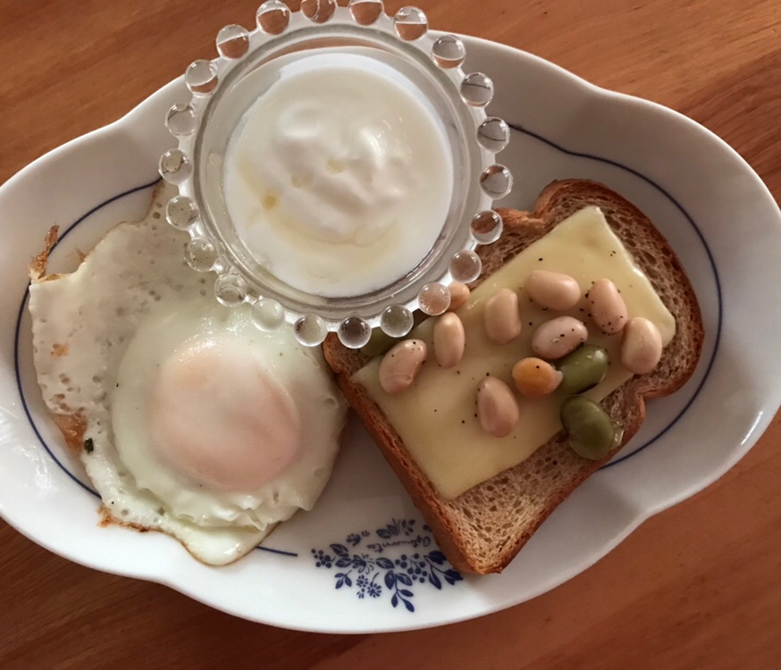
Q: Distance between the white bean located at 496,407 and the white yogurt located at 338,175 please
[m]
A: about 0.086 m
Q: Estimate the real-world distance between the melted cheese slice located at 456,387 and the toast slice located at 554,462. [m]
A: about 0.044 m
Q: Give the depth of the melted cheese slice located at 456,387 relative to the camera. [m]
A: about 0.299 m
Q: Depth to the spot at 434,54, please. [m]
A: about 0.279 m
Q: From where the camera is, is the white yogurt located at 338,175 the more distant one compared to the toast slice located at 554,462? (yes/no)
A: no
Q: distance from camera to the white bean located at 496,407? [m]
A: about 0.292 m
Q: Based on this photo, what's the distance between the spot at 521,409 and the fried egg located at 182,395? [m]
A: about 0.108 m
Q: Find the depth of the spot at 317,437. [m]
A: about 0.314 m
